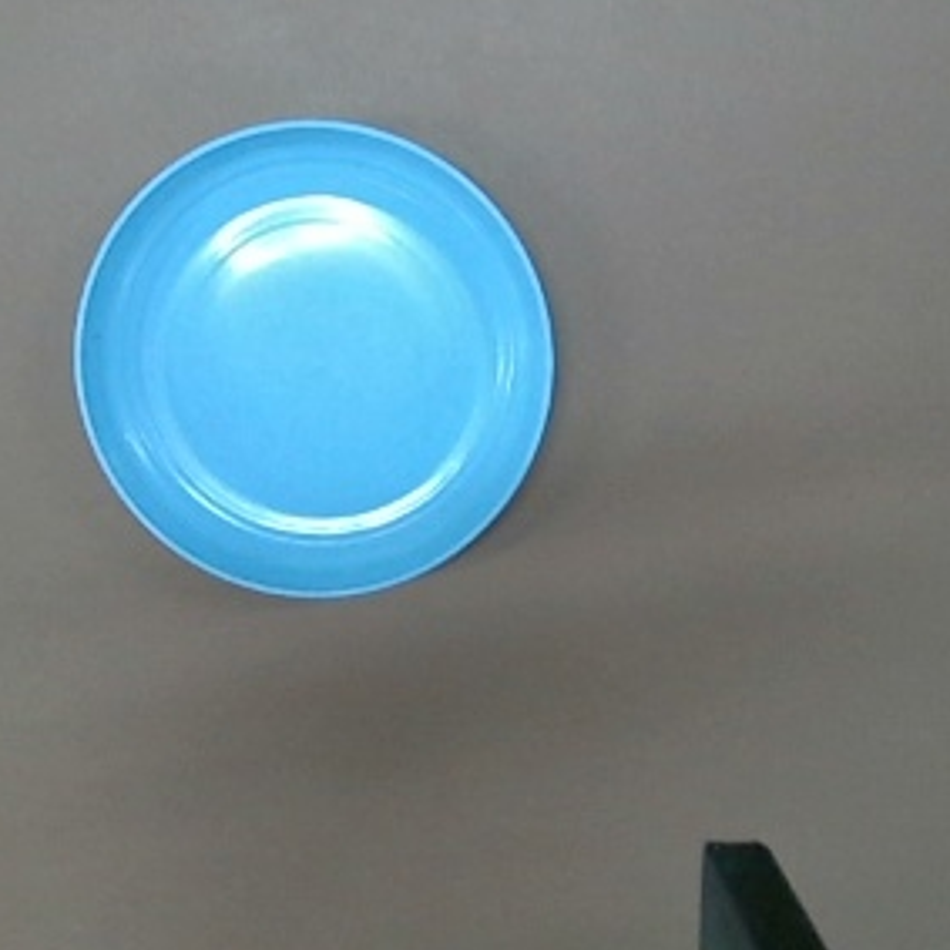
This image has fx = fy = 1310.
Q: I'm wondering whether the blue plate is less wide than 33 cm.
A: yes
